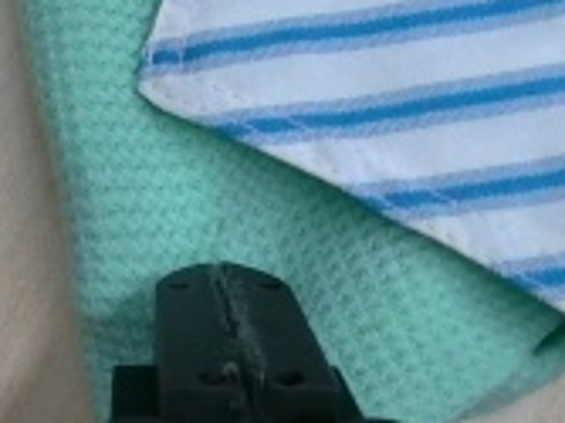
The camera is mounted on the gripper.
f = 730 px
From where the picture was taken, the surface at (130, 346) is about 9.2 cm away.
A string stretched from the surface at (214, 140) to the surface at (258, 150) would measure 0.6 cm.
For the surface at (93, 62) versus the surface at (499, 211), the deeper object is the surface at (499, 211).
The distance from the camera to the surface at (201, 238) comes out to 9.8 cm.
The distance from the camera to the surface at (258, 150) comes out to 10.4 cm.
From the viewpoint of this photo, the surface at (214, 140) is 10.2 cm away.
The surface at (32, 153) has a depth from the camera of 11.7 cm.
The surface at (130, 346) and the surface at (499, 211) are 7.1 cm apart.
